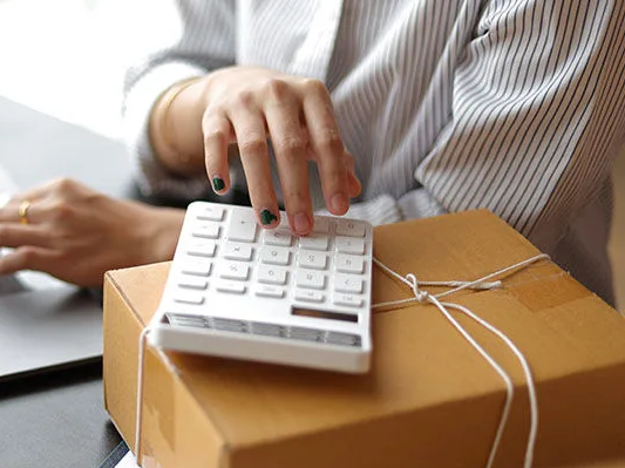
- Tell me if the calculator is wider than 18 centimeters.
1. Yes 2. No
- 2. No
